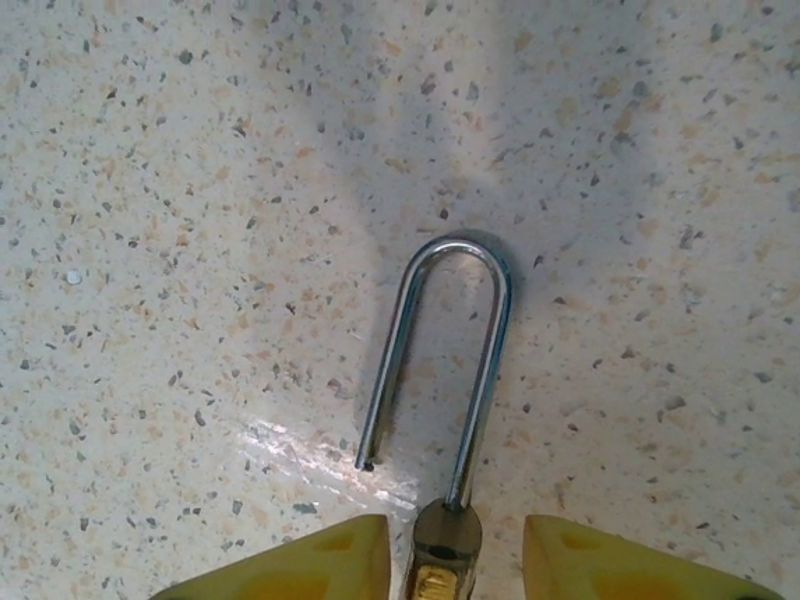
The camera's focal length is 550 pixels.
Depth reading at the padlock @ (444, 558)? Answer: 10 centimetres
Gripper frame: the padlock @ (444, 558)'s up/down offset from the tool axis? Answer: 1 centimetre down
